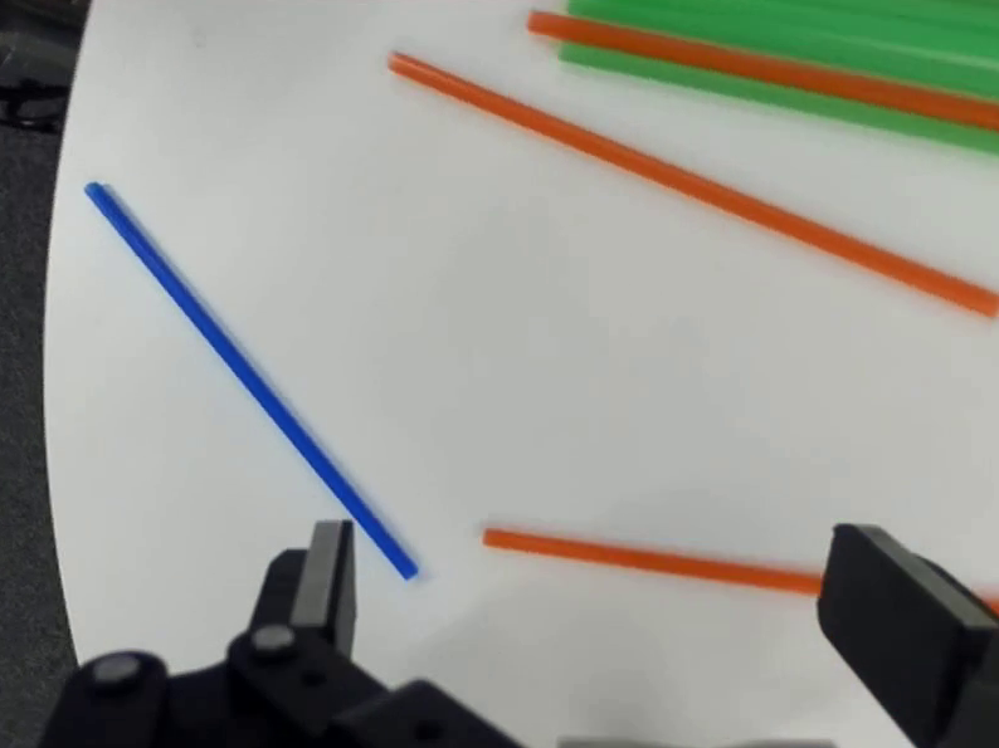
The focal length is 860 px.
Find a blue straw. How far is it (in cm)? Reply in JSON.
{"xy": [252, 381], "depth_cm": 41.7}
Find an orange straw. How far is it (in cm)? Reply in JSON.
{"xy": [654, 558], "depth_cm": 36.2}
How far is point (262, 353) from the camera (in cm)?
41.3
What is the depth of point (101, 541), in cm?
47.3
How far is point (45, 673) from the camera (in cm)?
157.4
